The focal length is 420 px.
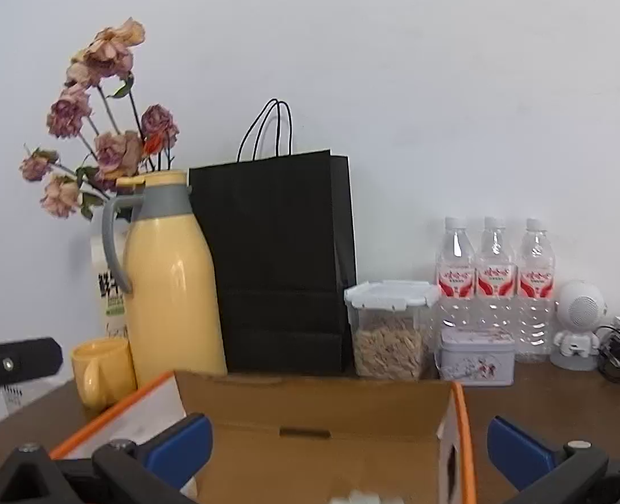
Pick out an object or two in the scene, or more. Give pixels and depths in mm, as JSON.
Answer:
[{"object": "tin", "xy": [476, 356], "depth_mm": 528}]

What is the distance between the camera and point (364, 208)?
695 mm

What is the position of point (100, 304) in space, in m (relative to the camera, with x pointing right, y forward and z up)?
(-0.356, 0.652, -0.076)

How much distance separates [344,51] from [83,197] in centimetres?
50.8

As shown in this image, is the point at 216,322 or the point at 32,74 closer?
the point at 216,322

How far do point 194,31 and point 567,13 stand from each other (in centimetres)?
69.5

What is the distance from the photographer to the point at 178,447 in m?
0.105

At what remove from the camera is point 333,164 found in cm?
59.6

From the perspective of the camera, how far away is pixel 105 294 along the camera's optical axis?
65.5 cm

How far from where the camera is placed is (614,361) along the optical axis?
1.704 ft

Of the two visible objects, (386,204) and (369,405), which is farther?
(386,204)

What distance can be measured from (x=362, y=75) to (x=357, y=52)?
45 mm

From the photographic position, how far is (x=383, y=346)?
569 mm

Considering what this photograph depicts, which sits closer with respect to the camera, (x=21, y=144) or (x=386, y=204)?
(x=386, y=204)

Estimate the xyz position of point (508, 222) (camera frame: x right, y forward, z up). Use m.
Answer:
(0.312, 0.622, 0.055)

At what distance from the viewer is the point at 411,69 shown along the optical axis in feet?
2.117

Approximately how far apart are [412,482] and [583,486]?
1.051ft

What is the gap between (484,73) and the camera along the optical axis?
0.609m
